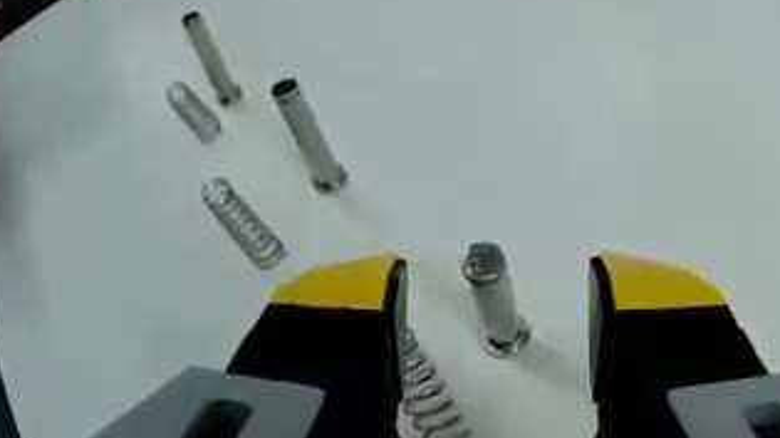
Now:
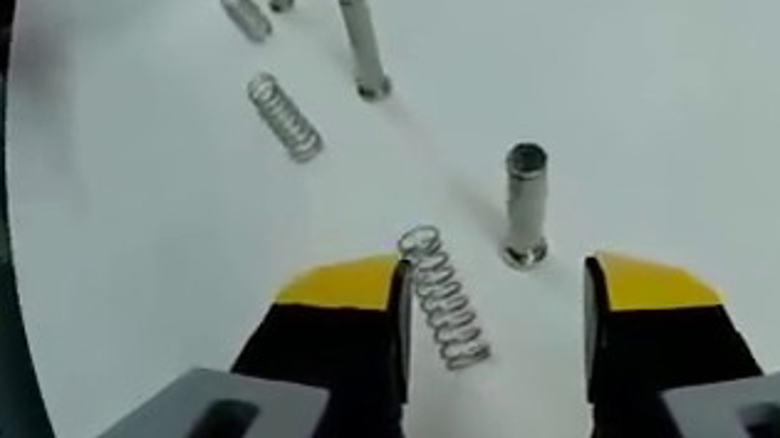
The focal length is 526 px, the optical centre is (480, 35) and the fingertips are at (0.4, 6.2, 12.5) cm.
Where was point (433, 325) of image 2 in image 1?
[421, 427]
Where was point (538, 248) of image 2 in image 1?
[520, 334]
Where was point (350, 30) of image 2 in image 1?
[292, 128]
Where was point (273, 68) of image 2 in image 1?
[225, 169]
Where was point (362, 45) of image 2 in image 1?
[307, 141]
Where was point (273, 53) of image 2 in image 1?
[225, 152]
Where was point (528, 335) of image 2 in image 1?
[520, 425]
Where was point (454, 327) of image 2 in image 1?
[442, 430]
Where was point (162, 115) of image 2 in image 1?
[121, 229]
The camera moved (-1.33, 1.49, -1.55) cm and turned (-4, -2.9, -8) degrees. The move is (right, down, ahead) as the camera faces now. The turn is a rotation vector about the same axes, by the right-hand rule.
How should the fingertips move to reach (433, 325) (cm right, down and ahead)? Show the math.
Same point in image 1: (421, 427)
Lens distortion: too large to triangulate
Depth by eye ≈ 15.6 cm
Right of the camera ≈ -1.5 cm
Down from the camera ≈ 9.7 cm
Offset = (right, down, depth) − fingertips = (-1.5, 9.7, 15.6) − (0.4, 6.2, 12.5) = (-1.9, 3.5, 3.1) cm
Would the fingertips close on that exact spot? no
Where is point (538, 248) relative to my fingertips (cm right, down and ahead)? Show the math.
Same point in image 1: (520, 334)
Lens distortion: too large to triangulate
Depth by eye ≈ 17.2 cm
Right of the camera ≈ 2.0 cm
Down from the camera ≈ 7.5 cm
Offset = (right, down, depth) − fingertips = (2.0, 7.5, 17.2) − (0.4, 6.2, 12.5) = (1.6, 1.3, 4.7) cm
Would the fingertips close on that exact spot? no
